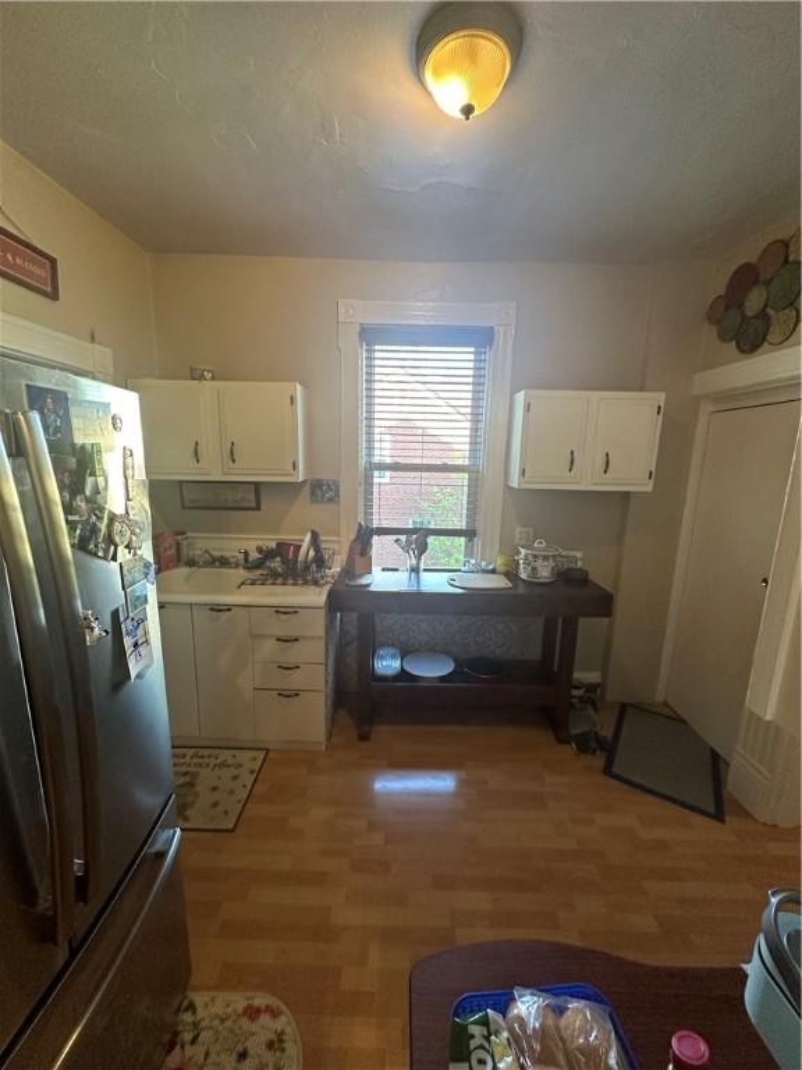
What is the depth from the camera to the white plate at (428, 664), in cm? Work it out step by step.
Edge pixels: (401, 665), (455, 665)
Actual size across the view ≈ 33.2 cm
Size in pixels = 455 − 401 = 54 px
Focal length ≈ 420 px
Distance from the camera = focal length × actual size ÷ size in pixels = 420 × 33.2 ÷ 54 = 258.2 cm
